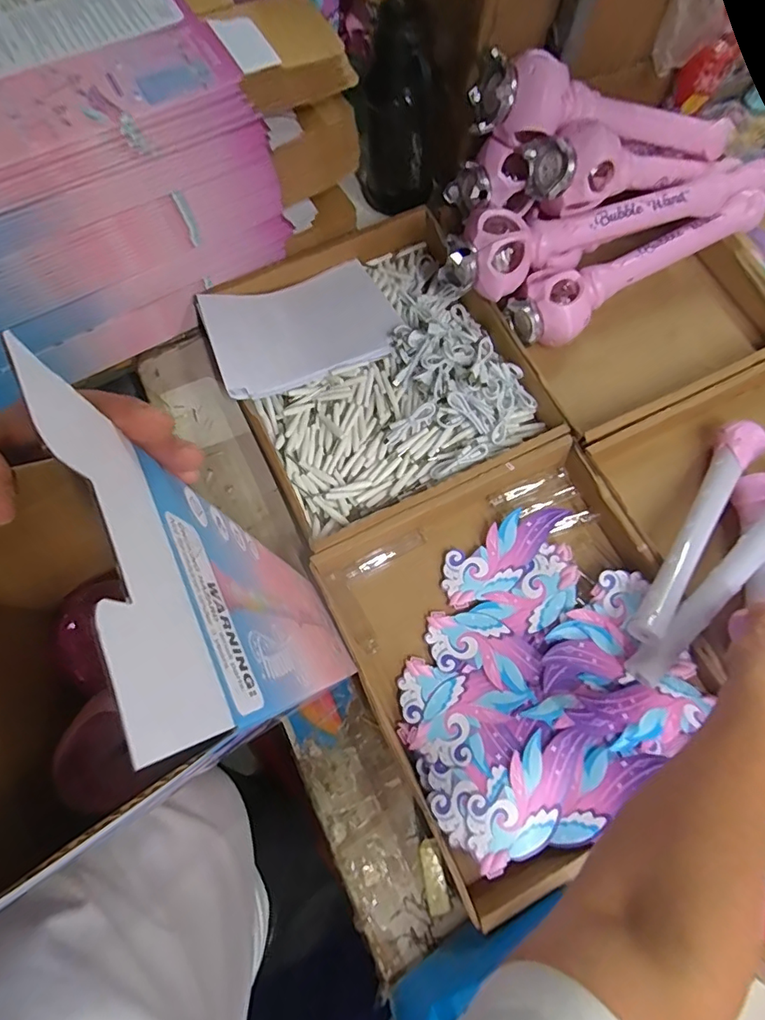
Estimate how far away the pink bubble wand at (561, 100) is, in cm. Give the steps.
Edges: (470, 102), (727, 120)
Real span: about 32.0 cm
Apparent span = sqrt((727 - 470)^2 + (120 - 102)^2) = 258 px
Focal length: about 500 px
Depth = focal length * real span / apparent span = 500 * 32.0 / 258 = 62.0 cm
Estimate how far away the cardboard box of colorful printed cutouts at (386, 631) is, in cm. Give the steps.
Edges: (395, 505), (570, 878)
Real span: about 44.5 cm
Apparent span = sqrt((570 - 395)^2 + (878 - 505)^2) = 412 px
Depth = focal length * real span / apparent span = 500 * 44.5 / 412 = 54.0 cm
